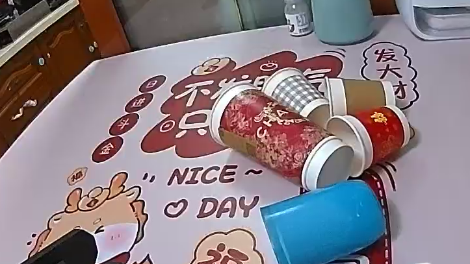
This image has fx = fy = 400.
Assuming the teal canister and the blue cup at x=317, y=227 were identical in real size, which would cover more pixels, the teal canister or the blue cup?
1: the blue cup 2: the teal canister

1

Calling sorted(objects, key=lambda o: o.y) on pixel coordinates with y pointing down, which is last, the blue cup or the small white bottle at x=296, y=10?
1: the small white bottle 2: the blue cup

2

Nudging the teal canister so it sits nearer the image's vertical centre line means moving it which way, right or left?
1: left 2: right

1

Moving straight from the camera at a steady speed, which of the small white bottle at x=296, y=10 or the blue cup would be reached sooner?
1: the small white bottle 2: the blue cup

2

